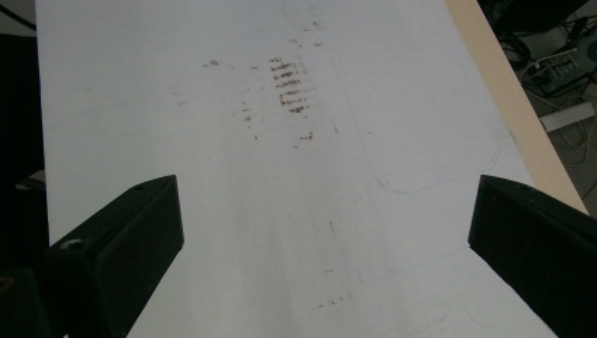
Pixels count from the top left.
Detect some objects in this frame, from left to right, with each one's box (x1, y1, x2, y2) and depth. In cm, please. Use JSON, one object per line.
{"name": "black cable", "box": [497, 35, 531, 69], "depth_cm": 140.9}
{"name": "white power strip", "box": [539, 101, 594, 132], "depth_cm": 136.1}
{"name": "black cable", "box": [566, 17, 589, 45], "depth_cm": 113.7}

